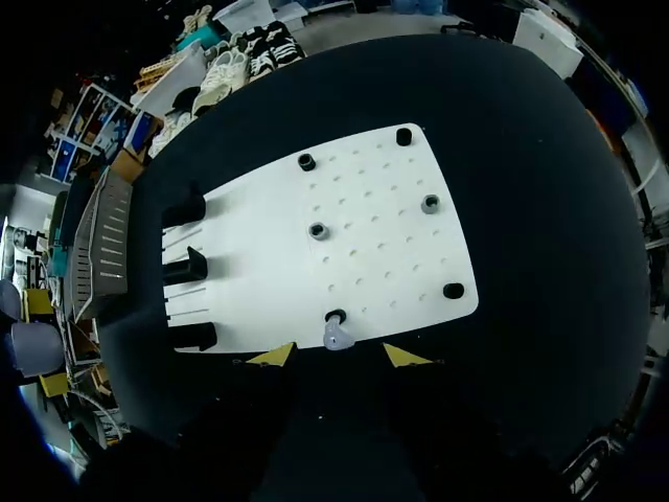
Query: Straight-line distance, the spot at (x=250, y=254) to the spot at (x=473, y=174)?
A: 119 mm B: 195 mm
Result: B
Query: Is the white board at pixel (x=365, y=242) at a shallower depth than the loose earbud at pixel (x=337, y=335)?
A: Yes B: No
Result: B
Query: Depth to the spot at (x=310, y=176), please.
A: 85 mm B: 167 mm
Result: B
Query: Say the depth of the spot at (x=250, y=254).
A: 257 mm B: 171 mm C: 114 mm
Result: B
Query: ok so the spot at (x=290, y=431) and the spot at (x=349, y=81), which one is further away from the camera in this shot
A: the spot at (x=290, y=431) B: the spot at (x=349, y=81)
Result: B
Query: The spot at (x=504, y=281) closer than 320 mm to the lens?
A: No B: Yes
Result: B
